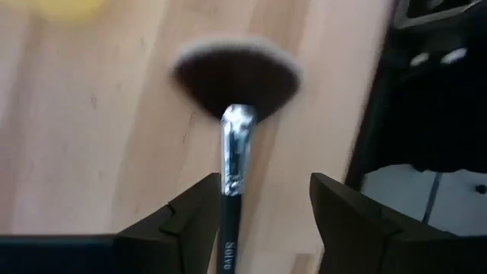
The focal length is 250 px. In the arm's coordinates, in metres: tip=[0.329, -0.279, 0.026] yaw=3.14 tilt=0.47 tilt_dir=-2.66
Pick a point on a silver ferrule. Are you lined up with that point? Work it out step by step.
Silver ferrule: at (239, 115)
Going straight down, the gripper lands at: (244, 168)
Error right in the image ≈ -0.002 m
Error up in the image ≈ 0.028 m
Image right, in the arm's axes = (cos(yaw), sin(yaw)) = (cos(3.14), sin(3.14)) = (-1.000, 0.002)
Image up, in the arm's axes = (-sin(yaw), cos(yaw)) = (-0.002, -1.000)
Move = error right · image right + error up · image up = -0.002 · (-1.000, 0.002) + 0.028 · (-0.002, -1.000) = (0.002, -0.028) m
Target = tip + move = (0.329, -0.279) + (0.002, -0.028) = (0.331, -0.307) m
Length of the move = √(0.002² + (-0.028)²) = 0.028 m
Lined up (within 0.02 m)? 0.028 ≥ 0.02, so no
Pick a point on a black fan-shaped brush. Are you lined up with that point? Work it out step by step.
Black fan-shaped brush: at (237, 74)
Going straight down, the gripper lands at: (244, 168)
Error right in the image ≈ -0.001 m
Error up in the image ≈ 0.050 m
Image right, in the arm's axes = (cos(yaw), sin(yaw)) = (cos(3.14), sin(3.14)) = (-1.000, 0.002)
Image up, in the arm's axes = (-sin(yaw), cos(yaw)) = (-0.002, -1.000)
Move = error right · image right + error up · image up = -0.001 · (-1.000, 0.002) + 0.050 · (-0.002, -1.000) = (0.001, -0.050) m
Target = tip + move = (0.329, -0.279) + (0.001, -0.050) = (0.330, -0.329) m
Length of the move = √(0.001² + (-0.050)²) = 0.050 m
Lined up (within 0.02 m)? 0.050 ≥ 0.02, so no
